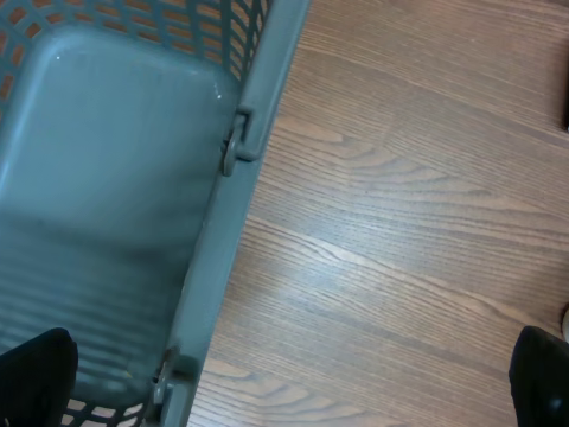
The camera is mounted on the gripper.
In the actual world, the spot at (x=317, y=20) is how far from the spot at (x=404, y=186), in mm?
220 millimeters.
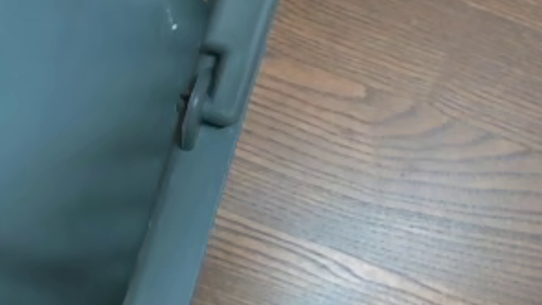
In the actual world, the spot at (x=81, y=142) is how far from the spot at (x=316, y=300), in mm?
198 millimeters.
